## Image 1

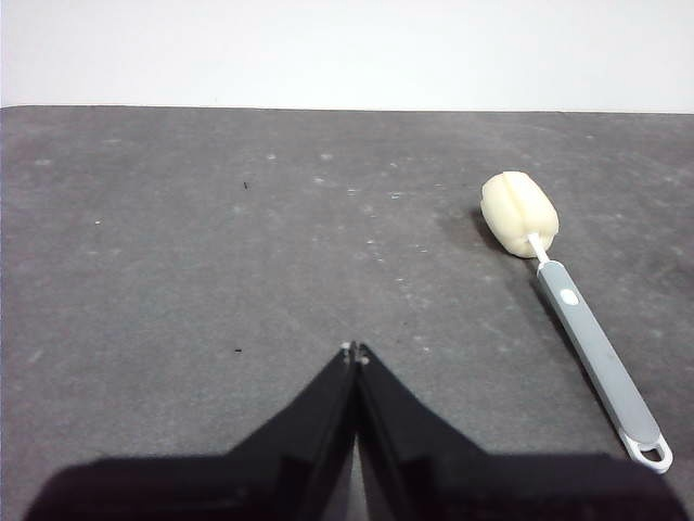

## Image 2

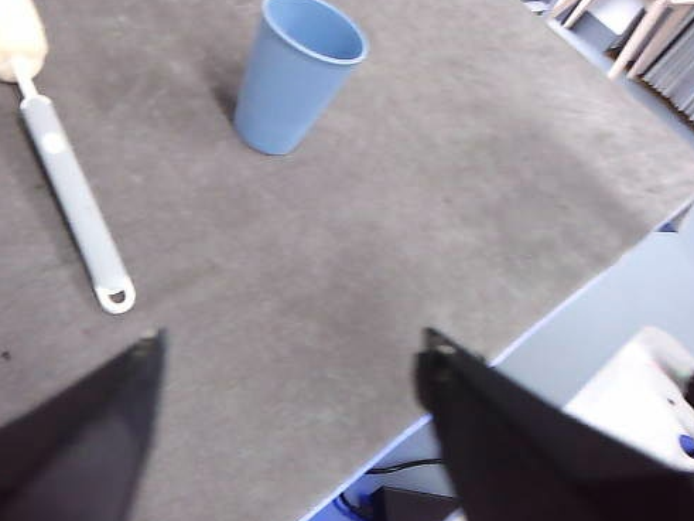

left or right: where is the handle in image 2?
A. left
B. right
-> A. left
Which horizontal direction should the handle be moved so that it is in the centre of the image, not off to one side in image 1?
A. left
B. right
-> A. left
